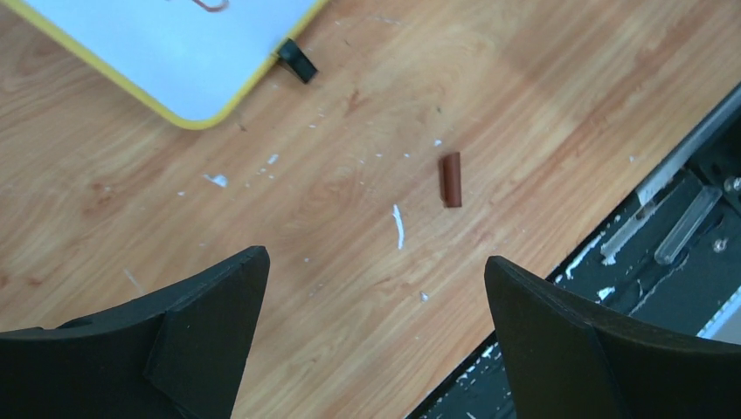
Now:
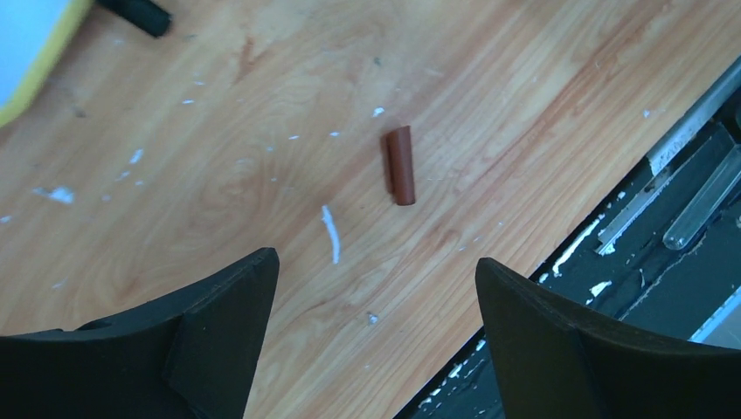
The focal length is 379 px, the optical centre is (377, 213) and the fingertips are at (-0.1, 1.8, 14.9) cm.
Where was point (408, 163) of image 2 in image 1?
[457, 178]
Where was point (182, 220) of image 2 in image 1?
[295, 206]
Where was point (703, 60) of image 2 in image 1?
[670, 125]
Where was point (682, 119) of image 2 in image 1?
[660, 165]
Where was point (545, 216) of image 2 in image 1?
[558, 228]
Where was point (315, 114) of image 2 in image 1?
[394, 141]
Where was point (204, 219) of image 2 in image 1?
[310, 206]
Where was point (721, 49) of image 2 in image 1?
[682, 118]
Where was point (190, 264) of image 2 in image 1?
[296, 239]
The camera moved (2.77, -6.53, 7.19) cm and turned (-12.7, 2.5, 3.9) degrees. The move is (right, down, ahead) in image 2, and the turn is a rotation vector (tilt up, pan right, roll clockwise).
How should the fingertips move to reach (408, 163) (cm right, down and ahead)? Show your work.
In image 1: (457, 178)
Lens distortion: small
Corrected for the turn = (457, 178) rotated by (12.7, -2.5, -3.9) degrees = (438, 86)
Disparity in y = 86 - 163 = -77 px
Pixels from centre = 86 - 213 = -127 px
Depth = (focal length · move down - pixels from centre · move ahead) / disparity = (379 · (-6.53) - (-127) · 7.19) / (-77) = (-2474.87 - (-913.13)) / (-77) = -1561.74 / (-77) = 20.3 cm
Right of the camera = (x - centre x) · depth / focal length = (408 - 377) · 20.3 / 379 = 1.7 cm
Down from the camera = (y - centre y) · depth / focal length = (163 - 213) · 20.3 / 379 = -2.7 cm
From the fingertips = (right, down, depth) - fingertips = (1.7, -2.7, 20.3) - (-0.1, 1.8, 14.9) = (1.8, -4.5, 5.4) cm
If I closed now, would that point be between the fingertips? no
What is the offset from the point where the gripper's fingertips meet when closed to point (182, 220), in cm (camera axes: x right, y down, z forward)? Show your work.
In image 1: (295, 206)
Lens distortion: small
Corrected for the turn = (295, 206) rotated by (12.7, -2.5, -3.9) degrees = (272, 126)
Disparity in y = 126 - 220 = -94 px
Pixels from centre = 126 - 213 = -87 px
Depth = (focal length · move down - pixels from centre · move ahead) / disparity = (379 · (-6.53) - (-87) · 7.19) / (-94) = (-2474.87 - (-625.53)) / (-94) = -1849.34 / (-94) = 19.7 cm
Right of the camera = (x - centre x) · depth / focal length = (182 - 377) · 19.7 / 379 = -10.1 cm
Down from the camera = (y - centre y) · depth / focal length = (220 - 213) · 19.7 / 379 = 0.4 cm
From the fingertips = (right, down, depth) - fingertips = (-10.1, 0.4, 19.7) - (-0.1, 1.8, 14.9) = (-10.0, -1.4, 4.8) cm
If I closed now, would that point be between the fingertips? no
